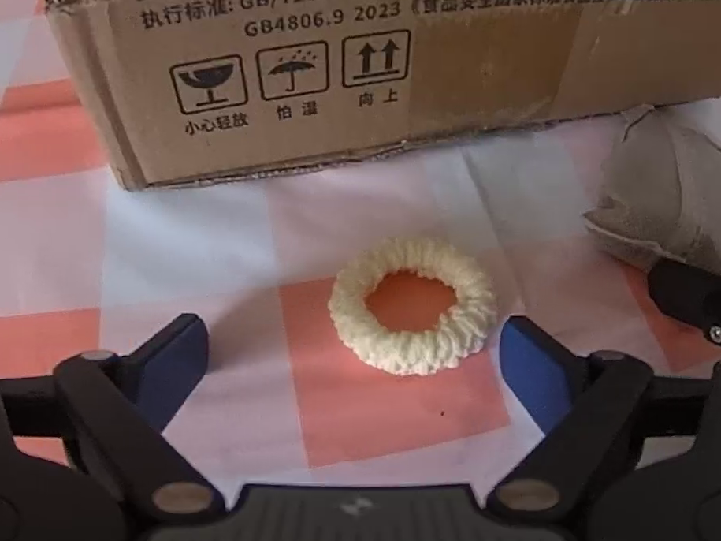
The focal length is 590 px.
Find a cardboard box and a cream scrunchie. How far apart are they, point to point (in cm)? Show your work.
Cardboard box: at (276, 66), depth ≈ 16.4 cm
Cream scrunchie: at (430, 351), depth ≈ 15.3 cm
Gap across the image ≈ 8.9 cm
Depth gap = 16.4 − 15.3 = 1.1 cm
Total distance = √(gap across the image² + depth gap²) = √(8.9² + 1.1²) = 9.0 cm
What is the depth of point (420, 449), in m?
0.14
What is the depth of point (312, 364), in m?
0.16
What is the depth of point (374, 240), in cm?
18.7
